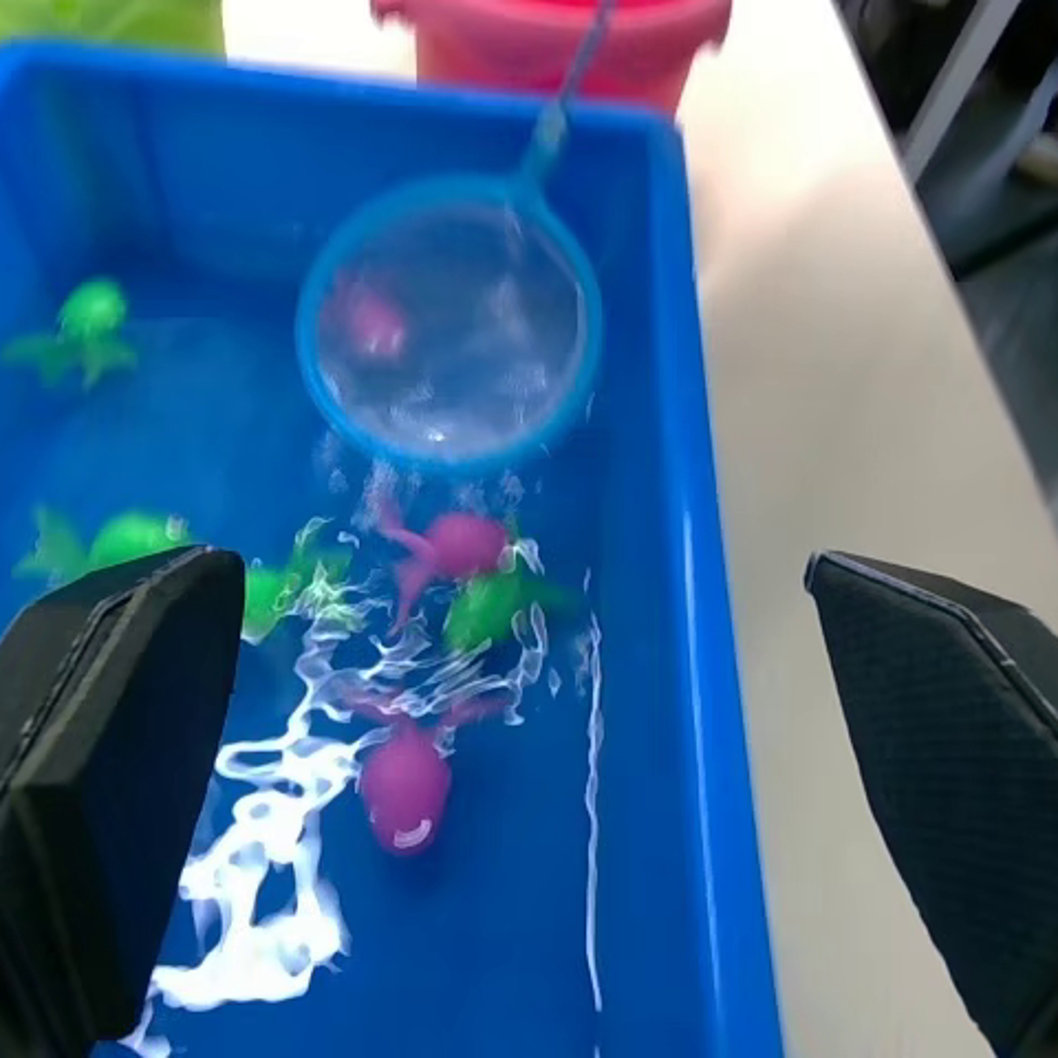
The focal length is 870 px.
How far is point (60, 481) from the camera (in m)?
0.219
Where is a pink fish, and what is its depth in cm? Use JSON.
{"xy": [463, 545], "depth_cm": 20.5}
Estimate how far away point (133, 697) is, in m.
0.065
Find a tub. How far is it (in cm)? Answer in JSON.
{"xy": [580, 913], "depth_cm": 17.1}
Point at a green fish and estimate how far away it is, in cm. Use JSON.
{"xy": [488, 605], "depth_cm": 20.1}
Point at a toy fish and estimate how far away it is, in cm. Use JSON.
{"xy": [87, 342], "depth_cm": 24.3}
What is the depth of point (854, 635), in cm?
9.0
